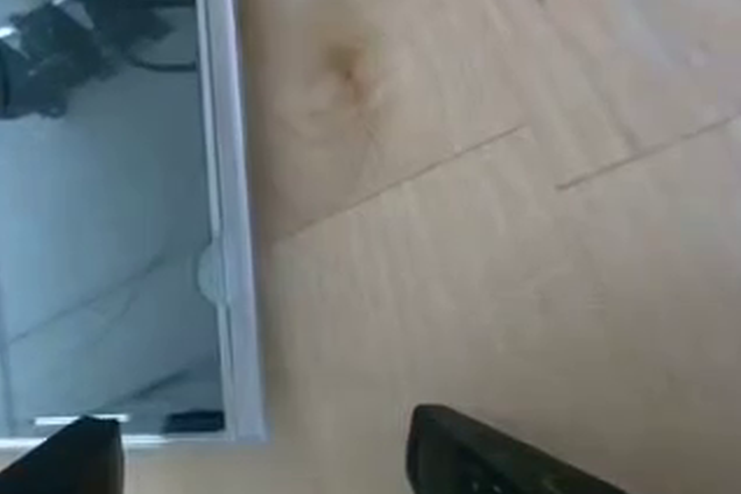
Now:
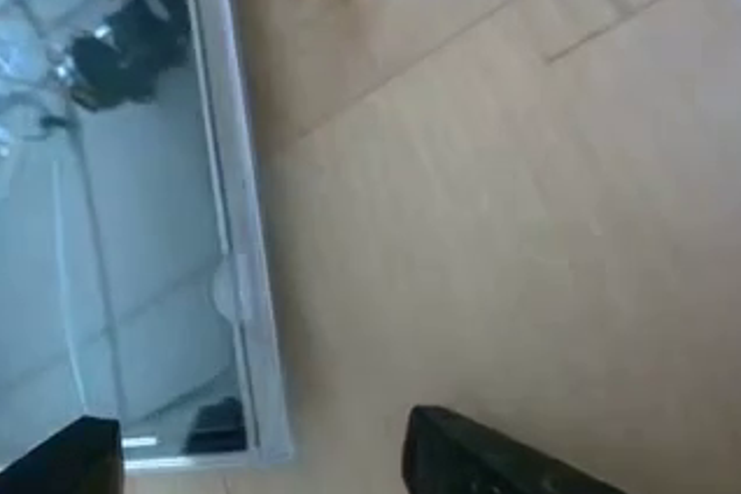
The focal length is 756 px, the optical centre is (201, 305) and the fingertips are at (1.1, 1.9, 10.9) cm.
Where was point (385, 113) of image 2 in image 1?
[393, 210]
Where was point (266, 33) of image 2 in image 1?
[270, 117]
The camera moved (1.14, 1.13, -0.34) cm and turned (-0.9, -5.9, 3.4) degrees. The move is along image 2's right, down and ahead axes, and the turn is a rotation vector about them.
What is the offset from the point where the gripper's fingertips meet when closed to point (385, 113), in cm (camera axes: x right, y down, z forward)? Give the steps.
In image 1: (393, 210)
Lens distortion: small
Corrected for the turn = (393, 210) rotated by (0.9, 5.9, -3.4) degrees = (472, 181)
Disparity in x = 472 − 385 = 87 px
Pixels from centre = 472 − 201 = 271 px
Depth = (focal length × move right − pixels from centre × move ahead) ÷ disparity = (756 × 1.14 − 271 × (-0.34)) ÷ 87 = (861.84 − (-92.14)) ÷ 87 = 953.98 ÷ 87 = 11.0 cm
Right of the camera = (x − centre x) × depth ÷ focal length = (385 − 201) × 11.0 ÷ 756 = 2.7 cm
Down from the camera = (y − centre y) × depth ÷ focal length = (113 − 305) × 11.0 ÷ 756 = -2.8 cm
From the fingertips = (right, down, depth) − fingertips = (2.7, -2.8, 11.0) − (1.1, 1.9, 10.9) = (1.6, -4.7, 0.1) cm
Is that point where the fingertips would close? no
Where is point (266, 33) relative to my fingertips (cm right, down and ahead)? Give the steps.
In image 1: (270, 117)
Lens distortion: small
Corrected for the turn = (270, 117) rotated by (0.9, 5.9, -3.4) degrees = (338, 95)
Disparity in x = 338 − 266 = 72 px
Pixels from centre = 338 − 201 = 137 px
Depth = (focal length × move right − pixels from centre × move ahead) ÷ disparity = (756 × 1.14 − 137 × (-0.34)) ÷ 72 = (861.84 − (-46.58)) ÷ 72 = 908.42 ÷ 72 = 12.6 cm
Right of the camera = (x − centre x) × depth ÷ focal length = (266 − 201) × 12.6 ÷ 756 = 1.1 cm
Down from the camera = (y − centre y) × depth ÷ focal length = (33 − 305) × 12.6 ÷ 756 = -4.5 cm
From the fingertips = (right, down, depth) − fingertips = (1.1, -4.5, 12.6) − (1.1, 1.9, 10.9) = (0.0, -6.4, 1.7) cm
Is that point where the fingertips would close? no
